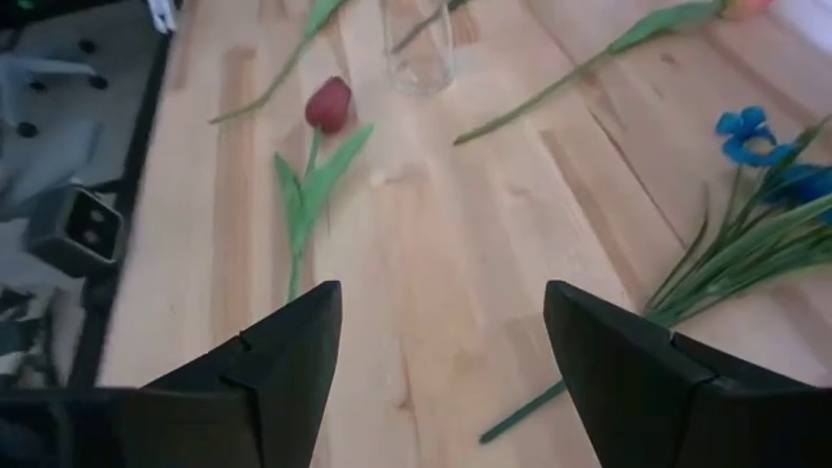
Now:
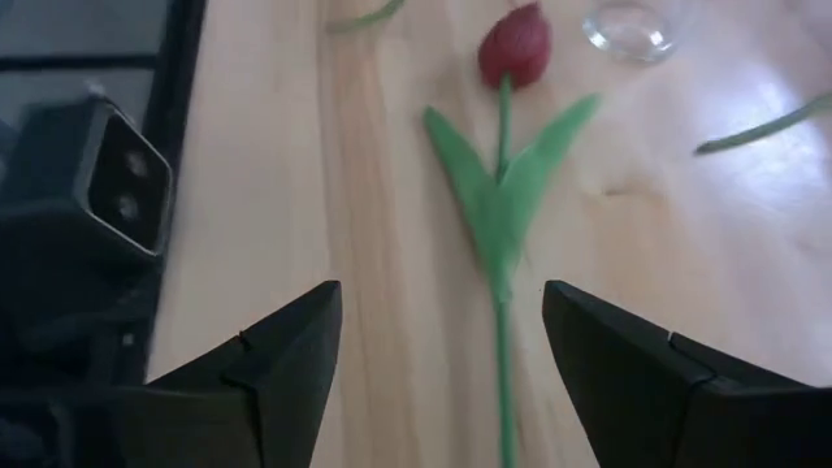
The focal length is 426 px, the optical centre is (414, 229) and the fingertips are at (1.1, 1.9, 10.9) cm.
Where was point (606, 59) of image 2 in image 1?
[405, 96]
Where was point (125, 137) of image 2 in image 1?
[87, 201]
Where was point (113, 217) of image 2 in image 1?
[84, 242]
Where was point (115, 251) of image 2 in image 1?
[84, 260]
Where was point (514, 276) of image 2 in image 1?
[309, 241]
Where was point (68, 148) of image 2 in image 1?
[56, 210]
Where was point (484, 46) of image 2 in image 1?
[306, 111]
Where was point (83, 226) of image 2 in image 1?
[66, 246]
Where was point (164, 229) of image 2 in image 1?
[118, 250]
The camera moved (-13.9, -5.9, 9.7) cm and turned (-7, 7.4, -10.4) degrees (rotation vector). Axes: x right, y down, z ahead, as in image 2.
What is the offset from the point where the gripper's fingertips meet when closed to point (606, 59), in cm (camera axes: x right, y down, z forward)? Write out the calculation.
In image 1: (405, 96)
Lens distortion: small
With the camera's turn undone = (405, 96) rotated by (7, -7.4, 10.4) degrees = (379, 31)
Shift in x = 379 - 606 = -227 px
Pixels from centre = 379 - 414 = -35 px
Depth = (focal length * move right - pixels from centre * move ahead) / shift = (426 * (-13.9) - (-35) * 9.7) / (-227) = (-5921.4 - (-339.5)) / (-227) = -5581.9 / (-227) = 24.6 cm
Right of the camera ≈ 11.2 cm
Down from the camera ≈ -10.0 cm
Offset = (right, down, depth) - fingertips = (11.2, -10.0, 24.6) - (1.1, 1.9, 10.9) = (10.1, -11.9, 13.7) cm
Between the fingers? no
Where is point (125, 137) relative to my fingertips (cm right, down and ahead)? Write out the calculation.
In image 1: (87, 201)
Lens distortion: small
With the camera's turn undone = (87, 201) rotated by (7, -7.4, 10.4) degrees = (-3, 68)
Shift in x = -3 - 125 = -128 px
Pixels from centre = -3 - 414 = -417 px
Depth = (focal length * move right - pixels from centre * move ahead) / shift = (426 * (-13.9) - (-417) * 9.7) / (-128) = (-5921.4 - (-4044.9)) / (-128) = -1876.5 / (-128) = 14.7 cm
Right of the camera = (x - centre x) * depth / focal length = (125 - 414) * 14.7 / 426 = -10.0 cm
Down from the camera = (y - centre y) * depth / focal length = (137 - 229) * 14.7 / 426 = -3.2 cm
Offset = (right, down, depth) - fingertips = (-10.0, -3.2, 14.7) - (1.1, 1.9, 10.9) = (-11.1, -5.1, 3.8) cm
Between the fingers? no
